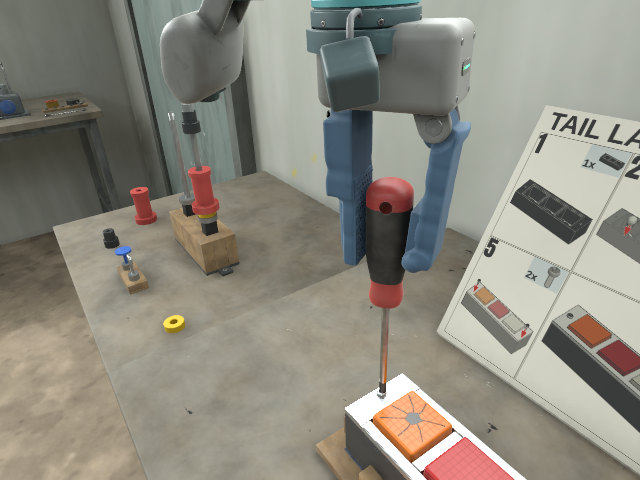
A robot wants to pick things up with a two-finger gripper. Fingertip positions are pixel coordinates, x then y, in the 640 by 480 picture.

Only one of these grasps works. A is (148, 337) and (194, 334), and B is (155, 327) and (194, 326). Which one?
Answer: B

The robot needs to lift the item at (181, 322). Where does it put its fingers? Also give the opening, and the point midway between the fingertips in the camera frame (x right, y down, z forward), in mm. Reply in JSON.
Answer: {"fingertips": [[157, 331], [191, 321]], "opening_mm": 55, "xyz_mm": [-246, 146, 772]}

